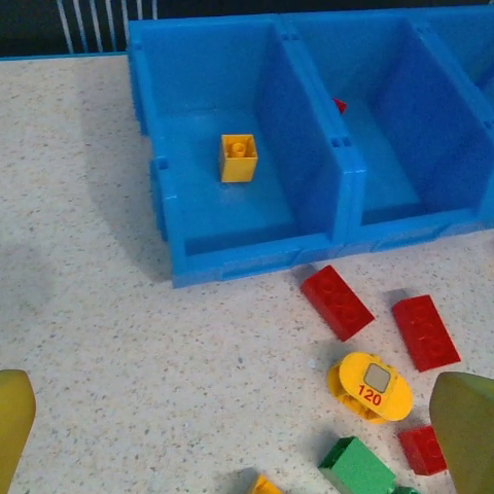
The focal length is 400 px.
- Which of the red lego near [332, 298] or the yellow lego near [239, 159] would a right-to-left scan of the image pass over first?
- The red lego
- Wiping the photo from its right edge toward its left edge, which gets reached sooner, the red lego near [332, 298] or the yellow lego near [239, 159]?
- The red lego
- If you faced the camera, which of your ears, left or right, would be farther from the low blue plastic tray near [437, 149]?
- Right
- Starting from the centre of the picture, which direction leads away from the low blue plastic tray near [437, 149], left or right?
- Left
